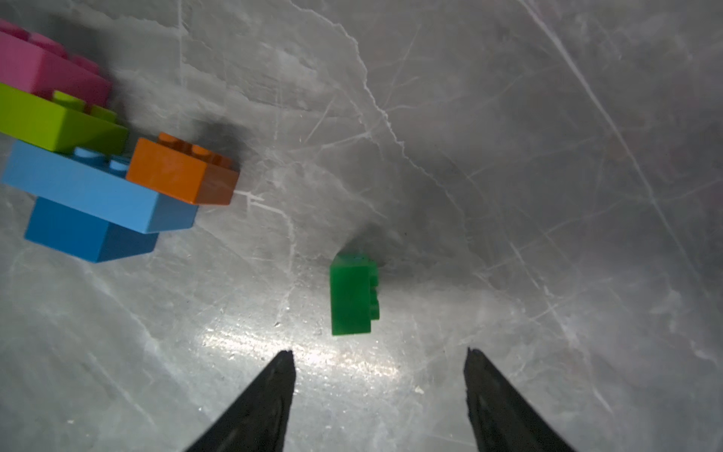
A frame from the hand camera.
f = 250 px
Q: If the image is given a quarter turn counterclockwise, would the green lego brick located at (x=352, y=270) end up below or above the orange brick located at (x=177, y=168)?
A) below
B) above
A: B
Q: Is it wrong to say the orange brick located at (x=177, y=168) isn't to the left of the green lego brick located at (x=352, y=270)?
A) yes
B) no
A: A
Q: If the photo were flipped upside down, which of the green lego brick located at (x=352, y=270) or the orange brick located at (x=177, y=168) would end up nearer the top edge?
A) the green lego brick
B) the orange brick
A: A
Q: If this photo were turned upside down, which would then appear lower in it: the green lego brick located at (x=352, y=270) or the orange brick located at (x=177, y=168)?
A) the green lego brick
B) the orange brick
A: B
